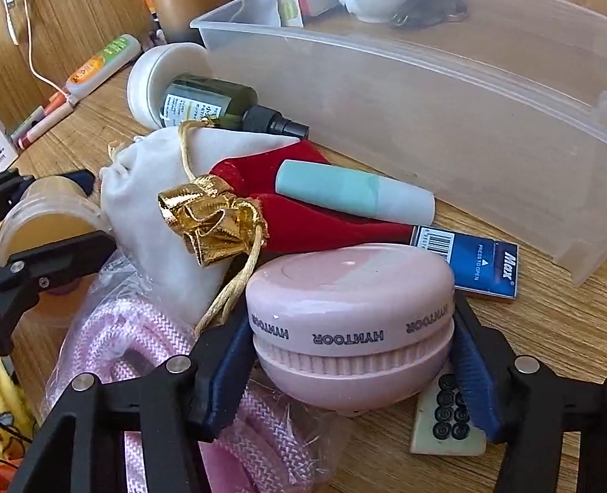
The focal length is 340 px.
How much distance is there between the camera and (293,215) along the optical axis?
12.2 cm

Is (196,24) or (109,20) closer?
(196,24)

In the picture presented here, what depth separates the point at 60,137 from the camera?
28.6 cm

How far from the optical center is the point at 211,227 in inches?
4.39

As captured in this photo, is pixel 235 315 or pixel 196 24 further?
pixel 196 24

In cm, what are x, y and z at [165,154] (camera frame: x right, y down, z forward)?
(-6.3, -4.0, 14.3)

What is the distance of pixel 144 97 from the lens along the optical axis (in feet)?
0.608

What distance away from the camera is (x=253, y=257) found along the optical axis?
112 mm

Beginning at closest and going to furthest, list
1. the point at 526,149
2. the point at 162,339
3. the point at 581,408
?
the point at 581,408 → the point at 526,149 → the point at 162,339

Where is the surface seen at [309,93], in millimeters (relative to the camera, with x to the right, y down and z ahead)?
(2, -74, 158)

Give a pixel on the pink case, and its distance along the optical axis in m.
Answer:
[349,320], 0.076 m

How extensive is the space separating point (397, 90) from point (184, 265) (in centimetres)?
10.8

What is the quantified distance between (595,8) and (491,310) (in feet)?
1.024

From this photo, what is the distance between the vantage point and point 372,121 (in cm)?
14.2

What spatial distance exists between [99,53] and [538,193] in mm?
473

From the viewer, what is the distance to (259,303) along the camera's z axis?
87 millimetres

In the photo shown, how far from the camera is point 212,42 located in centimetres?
17.6
